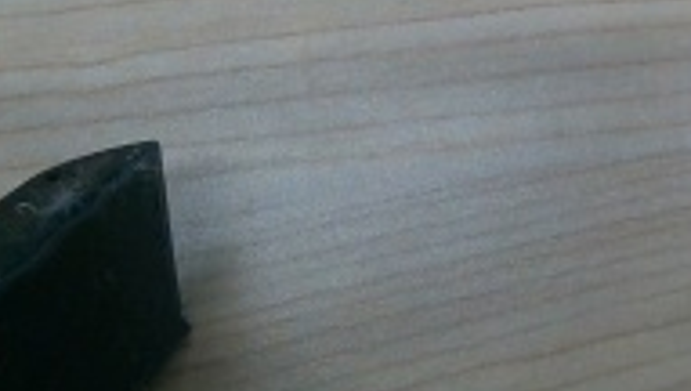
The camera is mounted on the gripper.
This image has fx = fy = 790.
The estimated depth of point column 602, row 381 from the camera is 9.0 cm.
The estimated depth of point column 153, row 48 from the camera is 11.8 cm.
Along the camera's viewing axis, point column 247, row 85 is 11.3 cm out.
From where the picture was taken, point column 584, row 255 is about 9.6 cm away.
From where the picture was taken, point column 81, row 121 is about 11.5 cm away.
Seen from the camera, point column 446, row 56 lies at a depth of 11.0 cm.
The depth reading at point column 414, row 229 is 10.1 cm.
